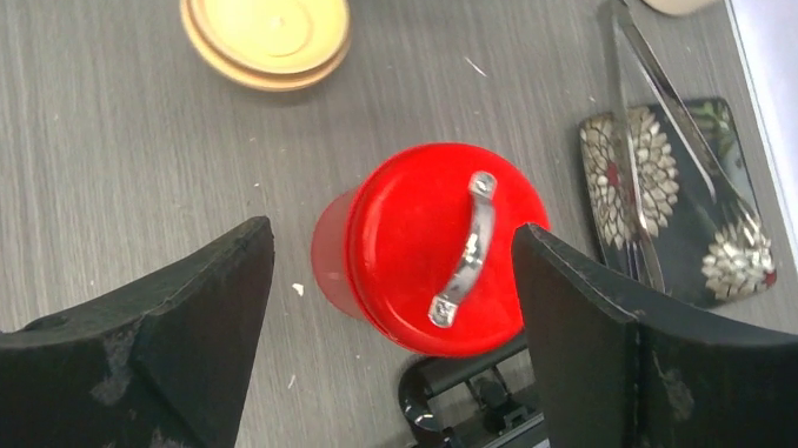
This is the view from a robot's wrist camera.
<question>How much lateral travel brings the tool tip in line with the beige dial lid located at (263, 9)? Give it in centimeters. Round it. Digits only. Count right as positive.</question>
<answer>-9</answer>
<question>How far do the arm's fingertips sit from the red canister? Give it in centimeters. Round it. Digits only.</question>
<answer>9</answer>
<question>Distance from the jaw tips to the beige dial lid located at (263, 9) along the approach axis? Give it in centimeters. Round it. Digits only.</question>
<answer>23</answer>
